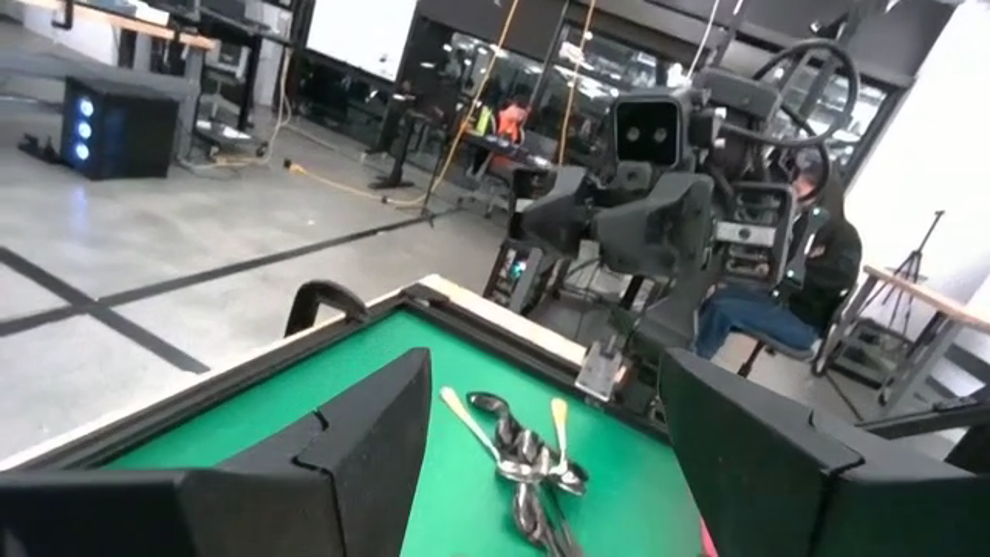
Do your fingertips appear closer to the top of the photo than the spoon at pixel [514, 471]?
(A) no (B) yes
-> (B) yes
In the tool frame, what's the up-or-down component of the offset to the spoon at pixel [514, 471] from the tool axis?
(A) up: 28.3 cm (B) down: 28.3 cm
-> (B) down: 28.3 cm
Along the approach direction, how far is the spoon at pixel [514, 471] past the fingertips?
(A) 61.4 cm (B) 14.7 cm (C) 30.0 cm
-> (C) 30.0 cm
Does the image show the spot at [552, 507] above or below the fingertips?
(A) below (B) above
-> (A) below
